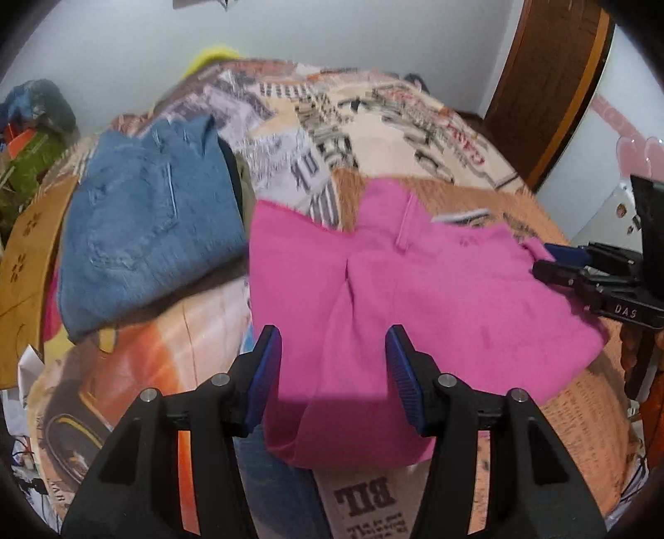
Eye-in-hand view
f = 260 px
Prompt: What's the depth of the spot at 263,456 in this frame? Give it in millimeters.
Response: The depth is 103 millimeters.

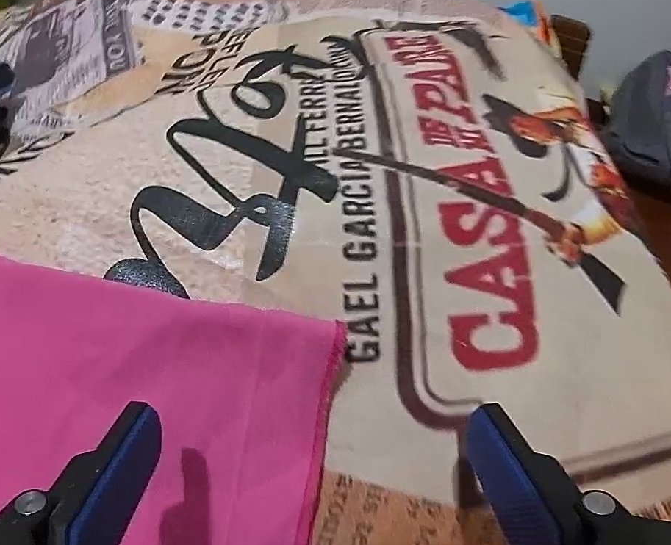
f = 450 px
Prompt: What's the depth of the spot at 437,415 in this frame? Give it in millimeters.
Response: The depth is 152 millimeters.

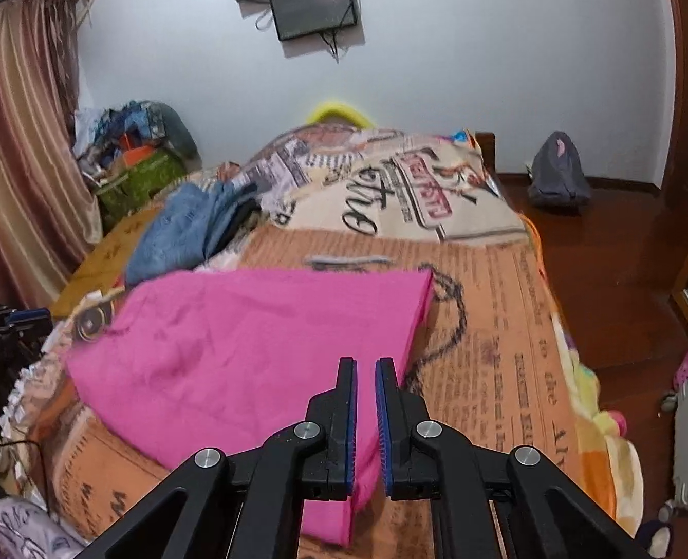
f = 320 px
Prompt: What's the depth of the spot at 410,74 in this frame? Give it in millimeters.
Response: The depth is 1328 millimeters.

